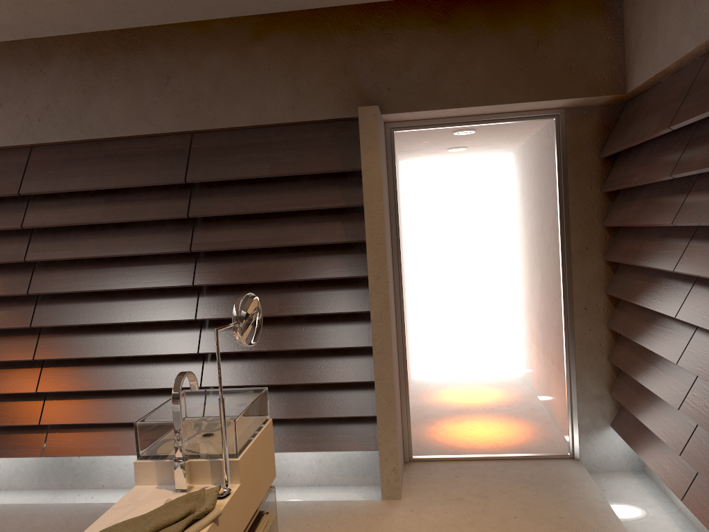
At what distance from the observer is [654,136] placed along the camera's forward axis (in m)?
2.62

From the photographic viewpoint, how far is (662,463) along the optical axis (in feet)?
9.14

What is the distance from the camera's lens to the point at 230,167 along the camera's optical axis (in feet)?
11.0

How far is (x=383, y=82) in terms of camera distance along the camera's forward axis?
10.8 ft

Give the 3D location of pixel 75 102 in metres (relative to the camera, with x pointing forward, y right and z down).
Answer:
(3.48, -1.58, -0.92)

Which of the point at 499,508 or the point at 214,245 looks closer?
the point at 499,508

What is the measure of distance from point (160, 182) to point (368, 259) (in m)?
1.24

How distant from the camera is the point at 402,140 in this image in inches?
140

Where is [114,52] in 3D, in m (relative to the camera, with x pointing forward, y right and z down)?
(3.44, -1.34, -1.19)

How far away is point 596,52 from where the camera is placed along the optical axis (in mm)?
3146

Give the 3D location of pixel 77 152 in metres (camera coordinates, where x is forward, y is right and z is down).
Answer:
(3.55, -1.60, -0.66)

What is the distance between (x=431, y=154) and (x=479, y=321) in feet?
3.31

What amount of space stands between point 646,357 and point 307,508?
1845 mm

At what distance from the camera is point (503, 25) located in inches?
126

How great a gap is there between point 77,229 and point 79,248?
131 millimetres

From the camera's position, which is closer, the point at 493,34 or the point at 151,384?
the point at 493,34

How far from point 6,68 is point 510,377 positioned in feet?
11.2

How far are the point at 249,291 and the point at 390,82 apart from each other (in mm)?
1371

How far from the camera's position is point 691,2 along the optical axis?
92.6 inches

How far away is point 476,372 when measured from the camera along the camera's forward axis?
359 cm

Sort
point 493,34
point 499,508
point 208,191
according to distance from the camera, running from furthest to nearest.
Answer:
point 208,191 → point 493,34 → point 499,508

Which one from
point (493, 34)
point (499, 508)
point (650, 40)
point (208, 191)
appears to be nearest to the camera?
point (650, 40)
